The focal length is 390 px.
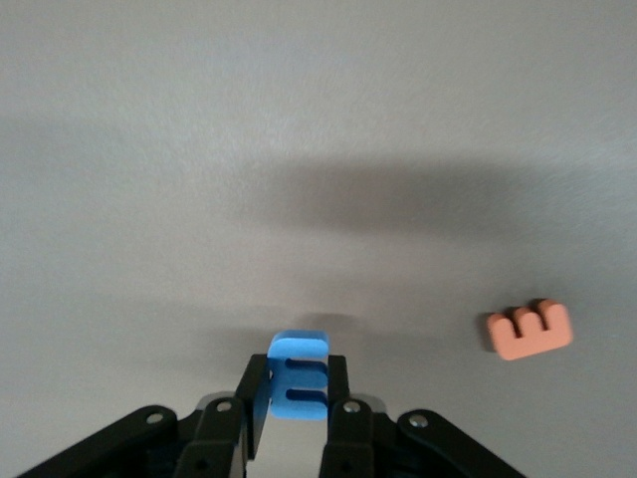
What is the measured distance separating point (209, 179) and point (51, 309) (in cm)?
10.8

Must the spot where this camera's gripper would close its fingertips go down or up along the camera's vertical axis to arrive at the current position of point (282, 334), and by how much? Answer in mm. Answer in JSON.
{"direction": "up", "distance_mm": 27}

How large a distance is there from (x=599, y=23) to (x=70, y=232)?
0.249 m

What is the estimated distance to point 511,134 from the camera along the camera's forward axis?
163 millimetres

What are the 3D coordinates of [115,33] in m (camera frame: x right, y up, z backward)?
(-0.090, 0.092, -0.167)

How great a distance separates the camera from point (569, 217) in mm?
167

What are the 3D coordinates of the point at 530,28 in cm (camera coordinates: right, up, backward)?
(8.4, 8.7, -15.5)

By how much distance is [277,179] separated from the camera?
17.4 centimetres

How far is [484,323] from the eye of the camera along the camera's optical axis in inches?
7.01

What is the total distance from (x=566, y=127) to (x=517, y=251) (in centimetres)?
5.5

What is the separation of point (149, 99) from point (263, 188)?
0.064 m

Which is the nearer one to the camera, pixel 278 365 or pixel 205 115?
pixel 278 365

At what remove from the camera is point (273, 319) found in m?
0.186

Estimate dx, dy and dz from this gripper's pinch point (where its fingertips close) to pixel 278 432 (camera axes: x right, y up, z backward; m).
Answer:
(-0.012, -0.035, -0.033)

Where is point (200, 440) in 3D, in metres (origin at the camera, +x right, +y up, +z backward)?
(-0.030, -0.049, -0.095)

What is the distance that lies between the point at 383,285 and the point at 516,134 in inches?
3.39

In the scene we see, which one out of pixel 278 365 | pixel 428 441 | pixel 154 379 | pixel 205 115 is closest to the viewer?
pixel 428 441

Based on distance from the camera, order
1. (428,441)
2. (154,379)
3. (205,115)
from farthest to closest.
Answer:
(154,379) → (205,115) → (428,441)

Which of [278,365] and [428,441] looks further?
[278,365]

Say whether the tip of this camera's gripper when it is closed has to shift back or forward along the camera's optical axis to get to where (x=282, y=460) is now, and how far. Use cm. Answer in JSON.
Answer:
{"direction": "forward", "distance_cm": 3.6}

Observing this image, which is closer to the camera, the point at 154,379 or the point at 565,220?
the point at 565,220

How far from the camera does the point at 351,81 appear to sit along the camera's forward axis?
6.45 inches

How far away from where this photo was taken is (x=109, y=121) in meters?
0.175

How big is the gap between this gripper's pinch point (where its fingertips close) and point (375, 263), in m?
0.065

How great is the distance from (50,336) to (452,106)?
225mm

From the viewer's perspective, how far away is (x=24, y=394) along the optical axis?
204mm

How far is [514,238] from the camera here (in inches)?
6.70
